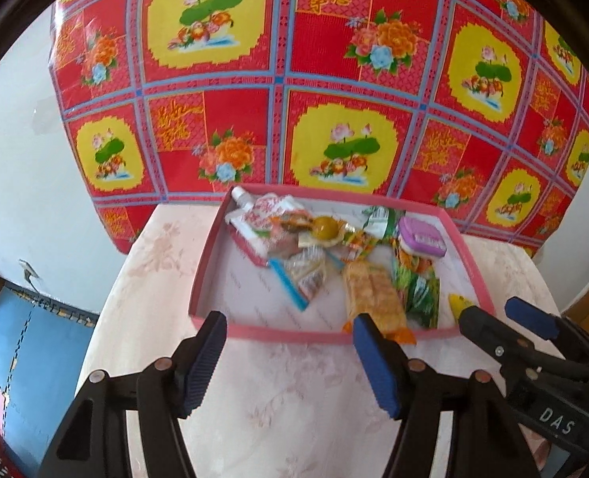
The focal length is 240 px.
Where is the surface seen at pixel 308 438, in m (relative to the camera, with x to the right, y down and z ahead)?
(0.011, 0.138, 0.125)

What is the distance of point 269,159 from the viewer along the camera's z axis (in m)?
0.26

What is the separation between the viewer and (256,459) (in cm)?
11.1

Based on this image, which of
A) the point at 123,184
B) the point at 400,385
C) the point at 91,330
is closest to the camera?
the point at 400,385

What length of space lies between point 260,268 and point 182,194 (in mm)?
153

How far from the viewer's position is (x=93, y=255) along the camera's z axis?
1.258 feet

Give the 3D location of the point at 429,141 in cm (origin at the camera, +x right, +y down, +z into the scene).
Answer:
(15.1, -11.2, 22.7)

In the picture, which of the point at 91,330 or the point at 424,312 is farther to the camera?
the point at 91,330

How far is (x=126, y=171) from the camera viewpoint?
0.823 feet

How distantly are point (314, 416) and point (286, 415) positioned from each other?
0.066ft

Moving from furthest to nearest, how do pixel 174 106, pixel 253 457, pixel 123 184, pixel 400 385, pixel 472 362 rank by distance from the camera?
1. pixel 123 184
2. pixel 174 106
3. pixel 472 362
4. pixel 253 457
5. pixel 400 385

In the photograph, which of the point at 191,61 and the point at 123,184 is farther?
the point at 123,184

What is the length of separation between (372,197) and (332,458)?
273 millimetres

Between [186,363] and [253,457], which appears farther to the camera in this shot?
[253,457]

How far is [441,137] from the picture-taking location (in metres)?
0.22

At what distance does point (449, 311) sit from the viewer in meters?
0.21

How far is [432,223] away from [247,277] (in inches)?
10.01

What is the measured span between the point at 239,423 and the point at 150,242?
0.674ft

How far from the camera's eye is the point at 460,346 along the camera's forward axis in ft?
0.59

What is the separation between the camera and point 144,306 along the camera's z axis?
0.18 m

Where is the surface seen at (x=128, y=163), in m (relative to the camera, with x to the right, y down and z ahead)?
(-0.207, -0.099, 0.243)

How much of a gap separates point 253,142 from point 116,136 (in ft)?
0.56

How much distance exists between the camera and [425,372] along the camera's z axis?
0.216 ft
